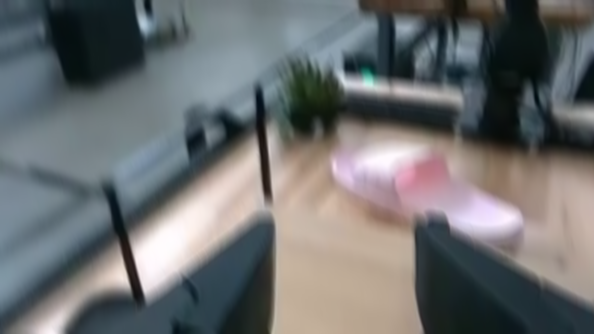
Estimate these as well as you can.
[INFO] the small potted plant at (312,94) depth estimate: 0.75 meters
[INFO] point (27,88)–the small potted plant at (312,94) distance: 3.69 meters
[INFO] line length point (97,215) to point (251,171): 1.75 meters
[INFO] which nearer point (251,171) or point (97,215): point (251,171)
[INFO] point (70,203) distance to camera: 2.34 meters
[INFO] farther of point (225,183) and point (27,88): point (27,88)
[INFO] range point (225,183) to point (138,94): 3.08 meters
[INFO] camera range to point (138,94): 3.53 meters
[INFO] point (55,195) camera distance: 2.40 meters
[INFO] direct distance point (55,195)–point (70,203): 0.13 meters
